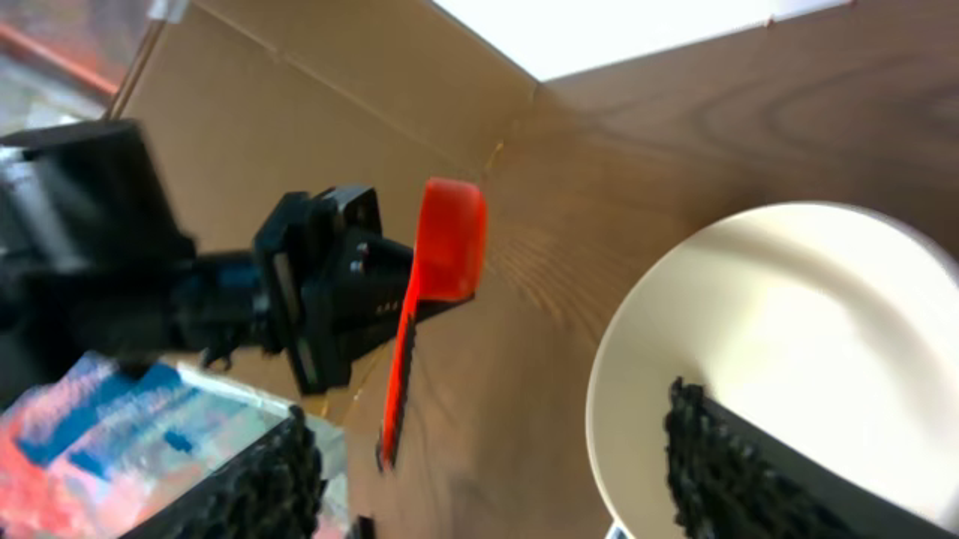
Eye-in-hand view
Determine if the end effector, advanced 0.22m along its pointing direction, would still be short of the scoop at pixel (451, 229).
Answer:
No.
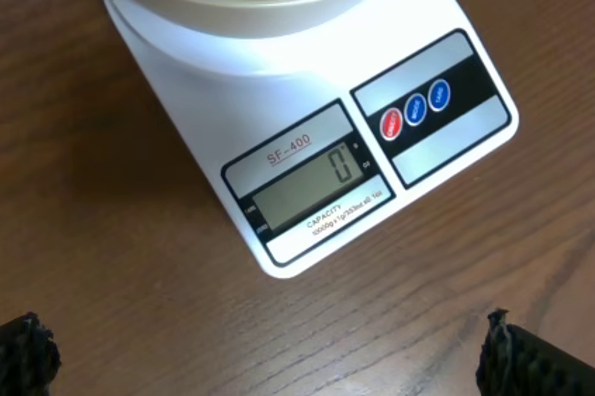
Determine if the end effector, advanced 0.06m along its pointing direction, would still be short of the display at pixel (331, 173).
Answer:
Yes.
